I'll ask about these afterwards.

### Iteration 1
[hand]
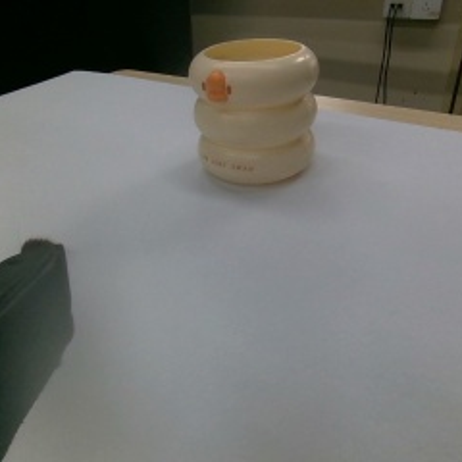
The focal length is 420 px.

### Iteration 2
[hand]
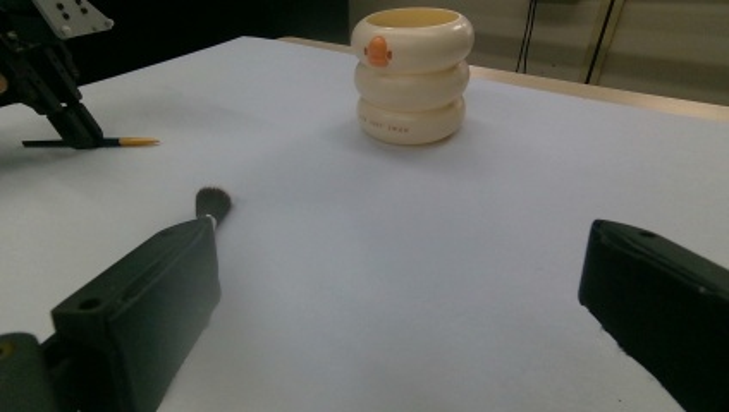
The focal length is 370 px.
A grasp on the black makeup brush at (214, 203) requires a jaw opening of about 0.9 in.
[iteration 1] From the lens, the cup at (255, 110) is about 12.3 in away.
